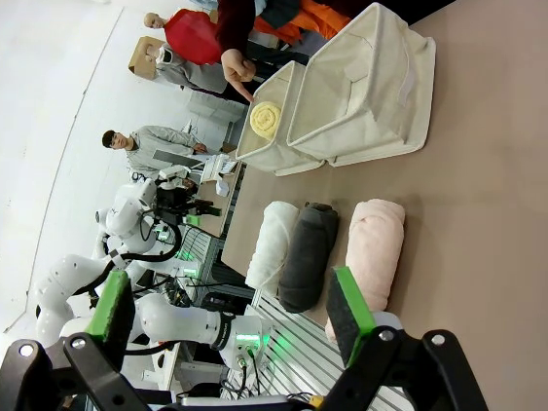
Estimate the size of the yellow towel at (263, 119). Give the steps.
Physical size ≈ 7.8 cm
Edge pixels: (259, 134), (270, 102)
Size in the image = sqrt((270 - 259)^2 + (134 - 102)^2) = 34 px
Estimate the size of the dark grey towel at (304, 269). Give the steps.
Physical size ≈ 20.8 cm
Edge pixels: (293, 312), (322, 204)
Size in the image = sqrt((322 - 293)^2 + (312 - 204)^2) = 112 px
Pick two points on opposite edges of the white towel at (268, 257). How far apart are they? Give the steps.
Physical size ≈ 20.0 cm
Edge pixels: (260, 288), (284, 202)
Size in the image = sqrt((284 - 260)^2 + (288 - 202)^2) = 89 px
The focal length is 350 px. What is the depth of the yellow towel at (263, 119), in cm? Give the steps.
Depth = focal length * physical size / size in the image = 350 * 7.8 / 34 = 80.3 cm
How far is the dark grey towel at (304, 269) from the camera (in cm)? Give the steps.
Depth = focal length * physical size / size in the image = 350 * 20.8 / 112 = 65.0 cm
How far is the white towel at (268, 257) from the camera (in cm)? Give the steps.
Depth = focal length * physical size / size in the image = 350 * 20.0 / 89 = 78.7 cm
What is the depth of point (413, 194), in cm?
49.3
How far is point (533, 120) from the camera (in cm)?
31.0
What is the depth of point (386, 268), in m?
0.45
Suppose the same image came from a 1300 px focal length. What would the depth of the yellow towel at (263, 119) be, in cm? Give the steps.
Depth = focal length * physical size / size in the image = 1300 * 7.8 / 34 = 298.2 cm
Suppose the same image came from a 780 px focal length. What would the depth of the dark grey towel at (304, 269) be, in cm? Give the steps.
Depth = focal length * physical size / size in the image = 780 * 20.8 / 112 = 144.9 cm
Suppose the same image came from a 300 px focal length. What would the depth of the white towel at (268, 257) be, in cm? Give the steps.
Depth = focal length * physical size / size in the image = 300 * 20.0 / 89 = 67.4 cm
